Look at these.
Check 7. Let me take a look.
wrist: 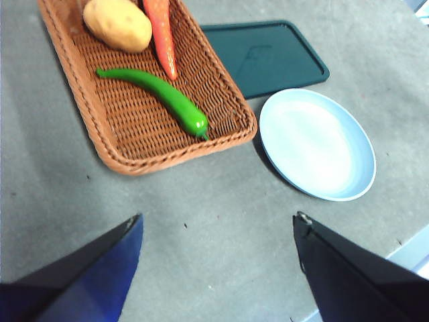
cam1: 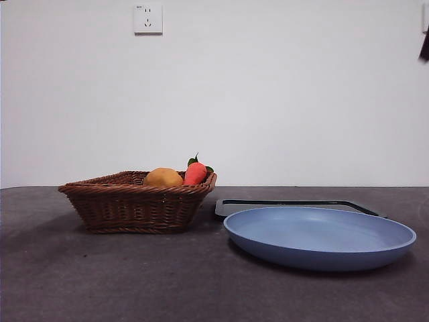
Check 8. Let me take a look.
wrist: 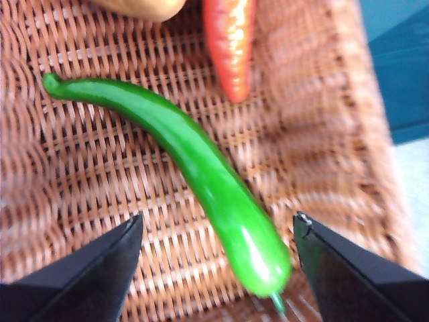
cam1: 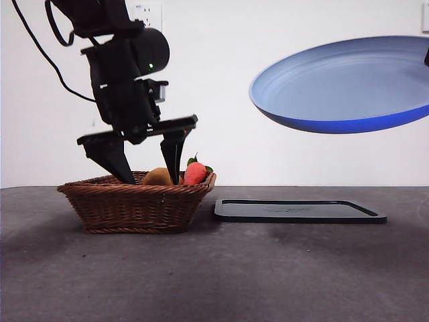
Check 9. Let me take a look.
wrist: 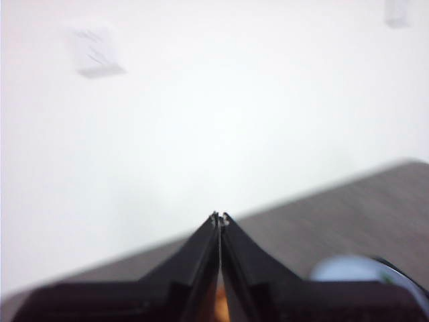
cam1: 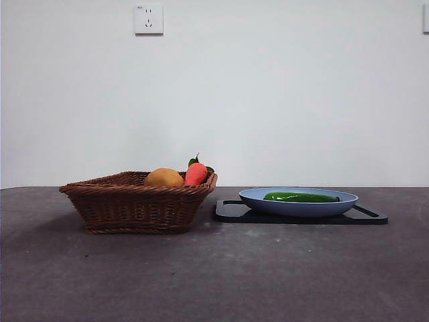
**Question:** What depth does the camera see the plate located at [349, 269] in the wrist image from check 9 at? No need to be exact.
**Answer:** Around 660mm

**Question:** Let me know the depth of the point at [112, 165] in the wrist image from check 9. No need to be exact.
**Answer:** Around 718mm

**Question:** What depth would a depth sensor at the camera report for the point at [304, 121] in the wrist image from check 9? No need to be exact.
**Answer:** Around 892mm

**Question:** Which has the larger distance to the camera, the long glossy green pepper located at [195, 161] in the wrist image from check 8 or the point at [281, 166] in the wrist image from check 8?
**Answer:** The point at [281, 166] in the wrist image from check 8

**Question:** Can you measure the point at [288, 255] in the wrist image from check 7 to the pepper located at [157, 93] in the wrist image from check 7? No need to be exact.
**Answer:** Around 263mm

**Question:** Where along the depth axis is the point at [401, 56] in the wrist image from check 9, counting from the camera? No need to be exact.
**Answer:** Around 933mm

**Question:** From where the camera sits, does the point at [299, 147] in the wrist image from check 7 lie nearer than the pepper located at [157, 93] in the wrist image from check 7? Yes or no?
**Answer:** No

